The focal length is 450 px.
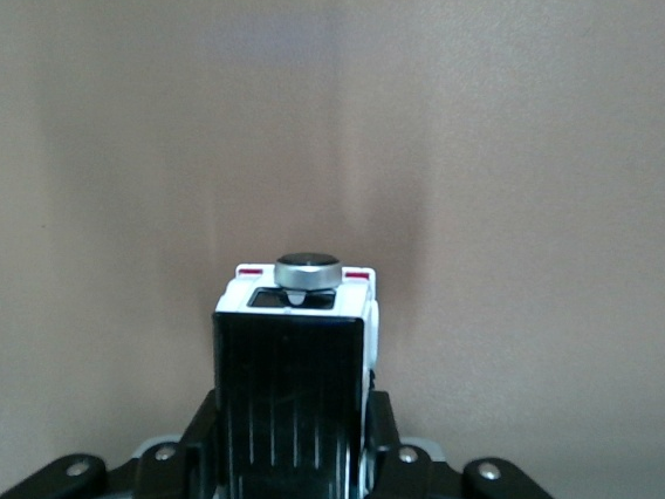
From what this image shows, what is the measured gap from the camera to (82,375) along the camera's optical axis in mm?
182

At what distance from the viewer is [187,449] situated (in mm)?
120

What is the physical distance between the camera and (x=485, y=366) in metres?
0.17

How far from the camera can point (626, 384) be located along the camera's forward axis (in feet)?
0.56

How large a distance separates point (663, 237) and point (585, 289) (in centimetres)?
3.2

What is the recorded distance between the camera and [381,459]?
4.63 inches

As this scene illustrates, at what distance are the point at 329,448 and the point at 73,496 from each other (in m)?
0.07

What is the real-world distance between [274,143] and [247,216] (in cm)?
2.8

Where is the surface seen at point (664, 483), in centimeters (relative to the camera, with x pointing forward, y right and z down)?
(17.5, 12.9, 9.1)

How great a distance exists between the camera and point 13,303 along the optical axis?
179 millimetres

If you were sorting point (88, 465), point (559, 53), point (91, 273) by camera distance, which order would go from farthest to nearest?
point (91, 273) > point (559, 53) > point (88, 465)

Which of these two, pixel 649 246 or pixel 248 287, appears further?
pixel 649 246

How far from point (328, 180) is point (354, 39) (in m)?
0.05

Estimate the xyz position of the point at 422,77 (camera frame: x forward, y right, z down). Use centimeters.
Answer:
(15.7, 3.1, -5.9)

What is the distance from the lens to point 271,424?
131 millimetres

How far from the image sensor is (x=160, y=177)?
0.17m

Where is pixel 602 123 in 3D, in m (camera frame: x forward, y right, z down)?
(0.156, 0.093, -0.043)

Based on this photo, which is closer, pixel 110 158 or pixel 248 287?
pixel 248 287

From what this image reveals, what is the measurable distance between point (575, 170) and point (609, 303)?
0.05m

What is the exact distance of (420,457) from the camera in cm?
11.4

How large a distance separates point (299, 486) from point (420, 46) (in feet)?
0.48

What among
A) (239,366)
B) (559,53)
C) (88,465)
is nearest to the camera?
(88,465)
